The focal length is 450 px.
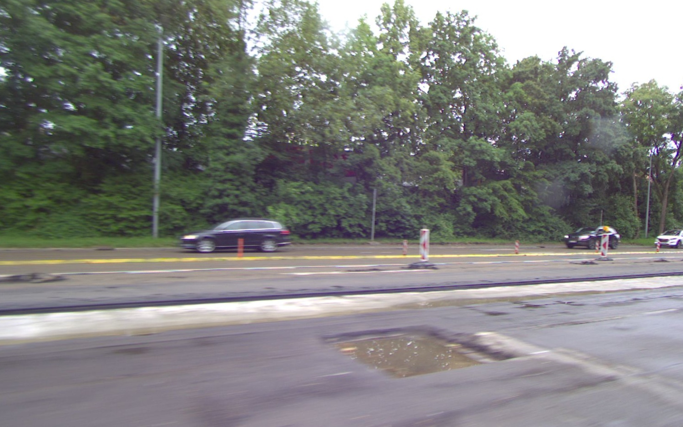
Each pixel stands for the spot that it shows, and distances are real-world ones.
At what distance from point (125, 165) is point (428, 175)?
19358 mm

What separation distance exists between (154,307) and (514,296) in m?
7.26

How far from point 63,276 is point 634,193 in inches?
2049

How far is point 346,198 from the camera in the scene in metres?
27.1

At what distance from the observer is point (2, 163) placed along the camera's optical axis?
2020 centimetres

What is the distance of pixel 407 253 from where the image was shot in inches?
627

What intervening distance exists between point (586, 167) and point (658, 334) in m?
33.4

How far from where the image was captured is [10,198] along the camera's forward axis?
20297mm

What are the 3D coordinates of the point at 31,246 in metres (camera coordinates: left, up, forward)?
(12.24, -1.27, 18.72)

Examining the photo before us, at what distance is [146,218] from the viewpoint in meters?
22.9

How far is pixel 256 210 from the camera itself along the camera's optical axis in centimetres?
2438

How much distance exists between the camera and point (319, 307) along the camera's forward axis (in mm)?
8092

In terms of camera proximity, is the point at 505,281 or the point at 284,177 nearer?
the point at 505,281

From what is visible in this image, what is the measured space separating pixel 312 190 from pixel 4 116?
14741 mm

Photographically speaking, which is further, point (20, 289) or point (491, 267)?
point (491, 267)

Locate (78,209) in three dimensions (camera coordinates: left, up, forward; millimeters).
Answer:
(11886, 152, 21400)

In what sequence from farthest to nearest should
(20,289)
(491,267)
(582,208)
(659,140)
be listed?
(659,140) > (582,208) > (491,267) > (20,289)

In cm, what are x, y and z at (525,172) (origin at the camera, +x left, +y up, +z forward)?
(-1452, 311, 3442)

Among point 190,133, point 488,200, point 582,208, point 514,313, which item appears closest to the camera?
point 514,313

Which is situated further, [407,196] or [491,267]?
[407,196]

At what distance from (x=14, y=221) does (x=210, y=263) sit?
12.3 metres

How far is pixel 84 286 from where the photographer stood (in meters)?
9.08

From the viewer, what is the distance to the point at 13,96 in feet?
71.1
